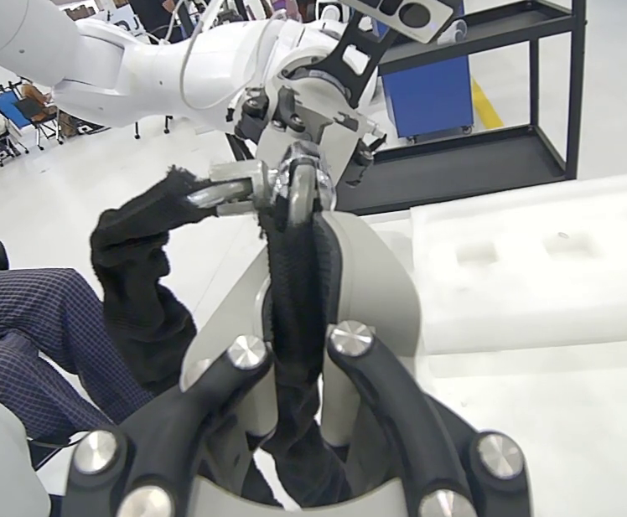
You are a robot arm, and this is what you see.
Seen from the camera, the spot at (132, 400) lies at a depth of 1.020 m.
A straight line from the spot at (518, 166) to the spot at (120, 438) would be 1.026 m long.
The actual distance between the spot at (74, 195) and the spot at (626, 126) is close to 3.454 m.
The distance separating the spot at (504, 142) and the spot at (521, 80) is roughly 1.519 m.
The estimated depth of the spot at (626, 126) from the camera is 1.645 m.
